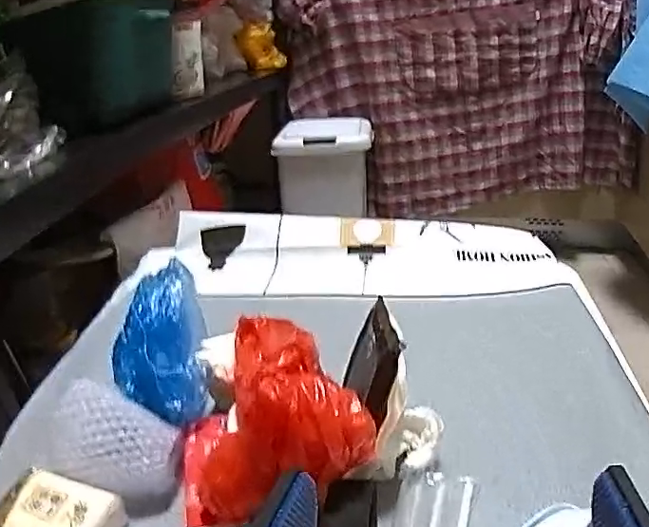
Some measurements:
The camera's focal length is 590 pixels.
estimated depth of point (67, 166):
49.1 centimeters
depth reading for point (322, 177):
114.9 centimeters
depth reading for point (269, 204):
134.7 centimeters
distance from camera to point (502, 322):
47.9 centimeters
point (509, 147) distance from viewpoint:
127.5 centimeters
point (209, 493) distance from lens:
27.2 centimeters
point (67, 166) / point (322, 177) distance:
70.1 centimeters
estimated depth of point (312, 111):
132.0 centimeters
